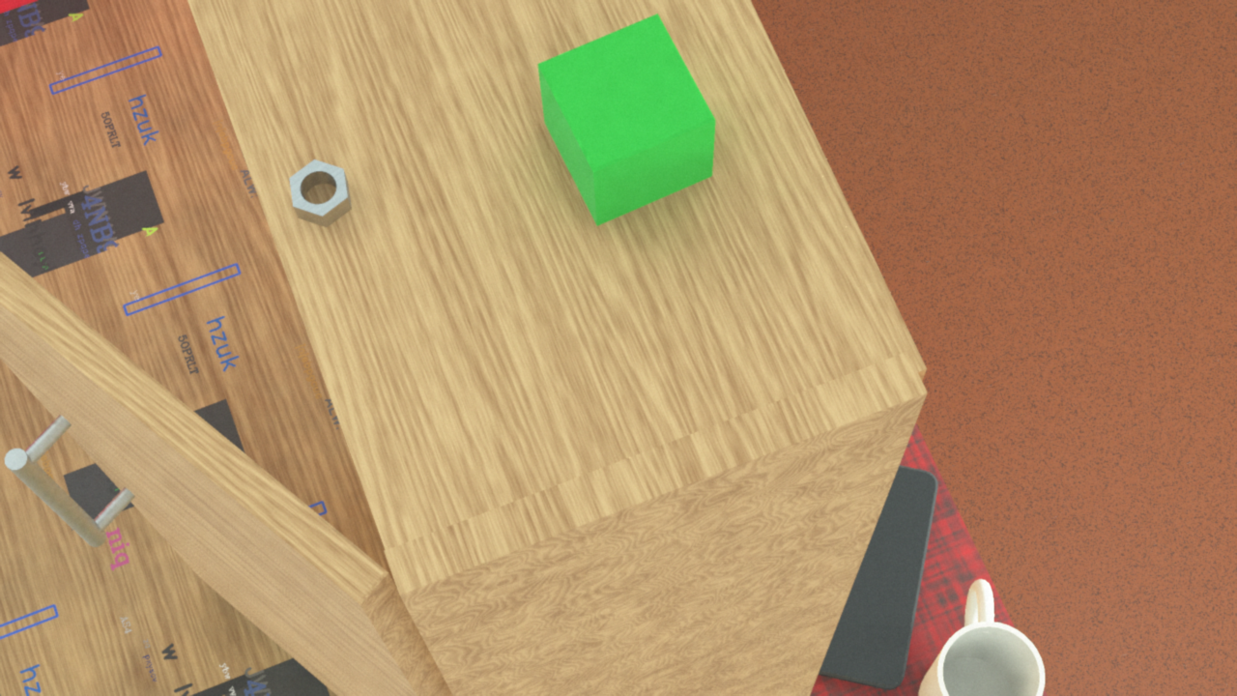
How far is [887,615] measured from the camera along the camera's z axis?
1.31m

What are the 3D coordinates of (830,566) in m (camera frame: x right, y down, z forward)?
(0.094, 0.097, 0.864)

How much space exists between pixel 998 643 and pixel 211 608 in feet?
1.73

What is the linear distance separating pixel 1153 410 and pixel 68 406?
1.66 m

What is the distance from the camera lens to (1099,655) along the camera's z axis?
2.18 meters

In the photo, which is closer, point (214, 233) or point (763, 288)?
point (763, 288)

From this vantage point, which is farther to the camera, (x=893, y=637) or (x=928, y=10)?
(x=928, y=10)

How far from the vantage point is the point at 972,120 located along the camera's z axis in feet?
7.93

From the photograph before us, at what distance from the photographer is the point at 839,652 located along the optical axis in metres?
1.31

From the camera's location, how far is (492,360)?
26.44 inches

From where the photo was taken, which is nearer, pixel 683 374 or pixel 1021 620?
pixel 683 374

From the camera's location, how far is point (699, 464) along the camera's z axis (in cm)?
65.6

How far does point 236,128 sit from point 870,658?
2.400 ft

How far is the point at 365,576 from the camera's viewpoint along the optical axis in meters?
0.65

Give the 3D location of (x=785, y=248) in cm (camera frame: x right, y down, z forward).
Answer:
(5.8, -3.5, 68.4)

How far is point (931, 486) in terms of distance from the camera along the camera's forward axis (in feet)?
4.42
